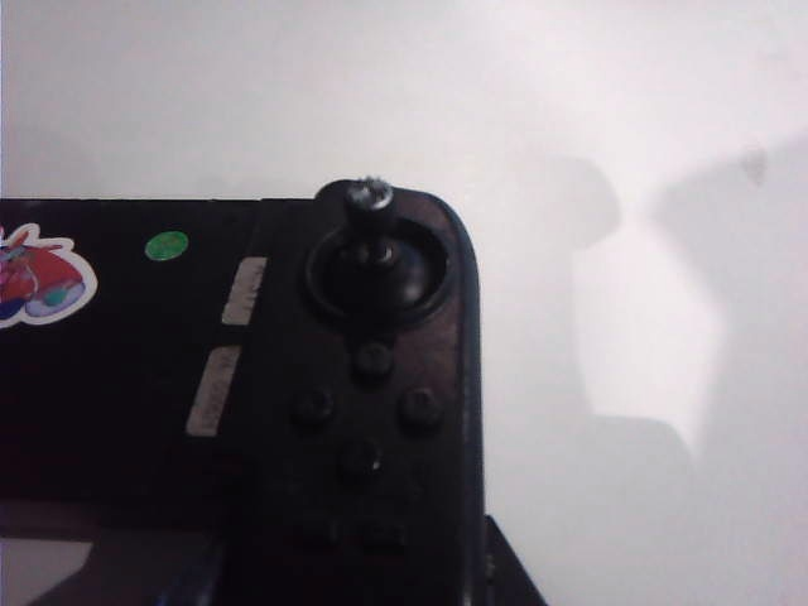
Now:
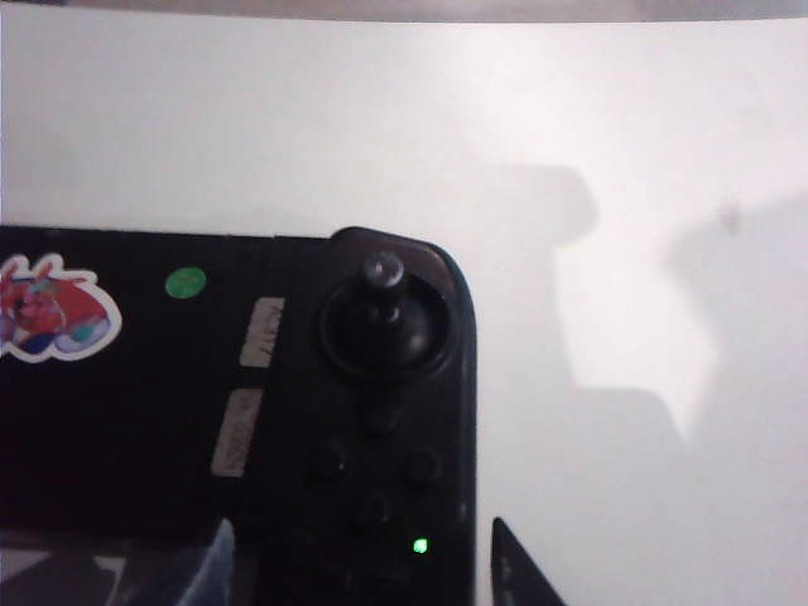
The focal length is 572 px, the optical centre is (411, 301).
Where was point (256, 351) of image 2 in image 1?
[239, 309]
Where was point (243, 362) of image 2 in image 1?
[224, 321]
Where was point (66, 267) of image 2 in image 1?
[42, 235]
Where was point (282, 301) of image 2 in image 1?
[266, 260]
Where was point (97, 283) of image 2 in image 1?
[74, 249]
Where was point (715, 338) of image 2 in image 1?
[742, 293]
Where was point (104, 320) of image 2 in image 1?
[78, 284]
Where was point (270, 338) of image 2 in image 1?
[253, 295]
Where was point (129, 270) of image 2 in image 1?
[107, 236]
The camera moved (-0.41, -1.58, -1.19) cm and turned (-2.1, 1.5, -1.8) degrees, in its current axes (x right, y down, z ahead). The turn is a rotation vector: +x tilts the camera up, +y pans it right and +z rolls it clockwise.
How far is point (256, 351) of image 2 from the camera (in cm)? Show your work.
Same point in image 1: (239, 309)
Lens distortion: small
Without the rotation = (239, 309) rotated by (2.1, -1.5, 1.8) degrees = (223, 282)
Shift in y = 282 - 351 = -69 px
Pixels from centre = 282 - 301 = -19 px
Depth = (focal length · move down - pixels from centre · move ahead) / shift = (572 · (-1.58) - (-19) · (-1.19)) / (-69) = (-903.76 - 22.61) / (-69) = -926.37 / (-69) = 13.4 cm
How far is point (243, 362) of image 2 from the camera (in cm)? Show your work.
Same point in image 1: (224, 321)
Lens distortion: small
Without the rotation = (224, 321) rotated by (2.1, -1.5, 1.8) degrees = (207, 294)
Shift in y = 294 - 362 = -68 px
Pixels from centre = 294 - 301 = -7 px
Depth = (focal length · move down - pixels from centre · move ahead) / shift = (572 · (-1.58) - (-7) · (-1.19)) / (-68) = (-903.76 - 8.33) / (-68) = -912.09 / (-68) = 13.4 cm
